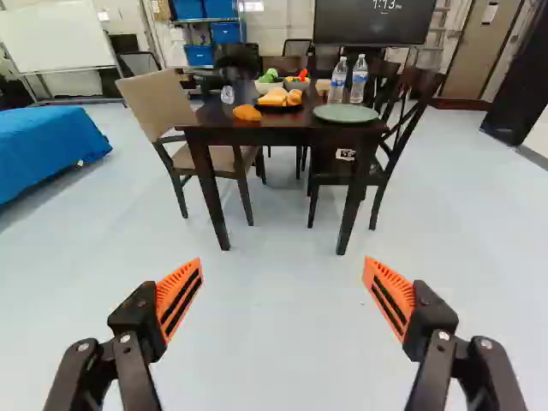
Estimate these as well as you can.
A string stretched from the empty green plate at (346,113) to the beige chair at (160,101) would measure 1.0 m.
The range from the camera to the point at (75,29) is 3.3 m.
The straight-line distance between the point at (440,11) and the dark table at (292,135) is 4.9 m.
